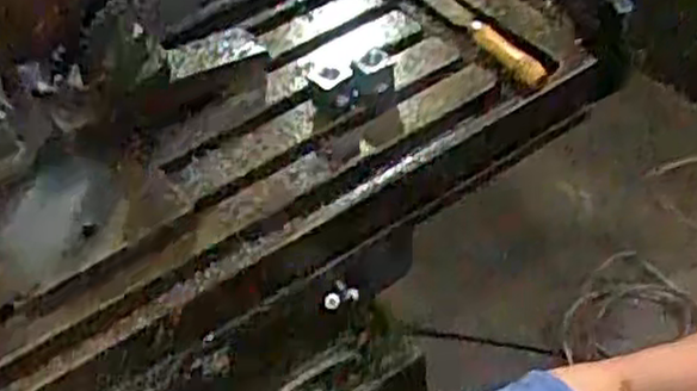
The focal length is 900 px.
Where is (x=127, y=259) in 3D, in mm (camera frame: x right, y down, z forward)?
(-146, 42, 595)

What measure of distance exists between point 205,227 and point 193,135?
0.093m

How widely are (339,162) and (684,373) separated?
0.304 m

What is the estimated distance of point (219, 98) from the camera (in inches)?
27.47

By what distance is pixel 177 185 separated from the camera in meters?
0.633

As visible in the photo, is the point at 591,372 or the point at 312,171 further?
the point at 312,171

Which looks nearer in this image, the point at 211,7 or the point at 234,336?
the point at 234,336

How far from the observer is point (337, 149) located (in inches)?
26.21

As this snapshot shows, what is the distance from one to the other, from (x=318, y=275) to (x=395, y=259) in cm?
7.4

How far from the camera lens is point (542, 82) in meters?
0.691

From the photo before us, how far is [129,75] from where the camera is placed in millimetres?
662

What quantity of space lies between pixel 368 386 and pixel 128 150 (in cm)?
28.1

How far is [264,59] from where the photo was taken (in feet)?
2.337

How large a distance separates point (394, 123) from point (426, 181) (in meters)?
0.051

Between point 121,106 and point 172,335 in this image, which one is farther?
point 121,106

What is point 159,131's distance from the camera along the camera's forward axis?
672mm

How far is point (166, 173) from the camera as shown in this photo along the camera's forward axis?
65.5 centimetres

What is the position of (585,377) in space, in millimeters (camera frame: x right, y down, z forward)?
(119, 91, 439)

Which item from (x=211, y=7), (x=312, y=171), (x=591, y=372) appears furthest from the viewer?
(x=211, y=7)

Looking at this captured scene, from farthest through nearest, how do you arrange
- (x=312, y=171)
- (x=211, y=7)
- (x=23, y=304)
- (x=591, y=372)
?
(x=211, y=7)
(x=312, y=171)
(x=23, y=304)
(x=591, y=372)

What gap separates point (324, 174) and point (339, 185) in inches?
0.54

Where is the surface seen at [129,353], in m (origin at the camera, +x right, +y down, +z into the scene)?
(-0.142, 0.103, 0.581)

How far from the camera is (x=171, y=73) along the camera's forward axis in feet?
2.211
